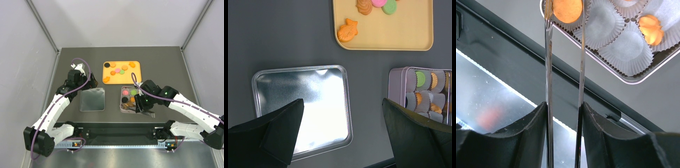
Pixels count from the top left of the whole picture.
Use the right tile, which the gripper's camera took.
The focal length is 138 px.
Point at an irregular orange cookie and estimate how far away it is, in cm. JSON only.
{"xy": [651, 29], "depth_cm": 17.2}
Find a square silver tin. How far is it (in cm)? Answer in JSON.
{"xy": [631, 81], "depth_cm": 19.9}
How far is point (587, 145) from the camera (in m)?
0.11
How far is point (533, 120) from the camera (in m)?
0.09
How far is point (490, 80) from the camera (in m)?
0.39
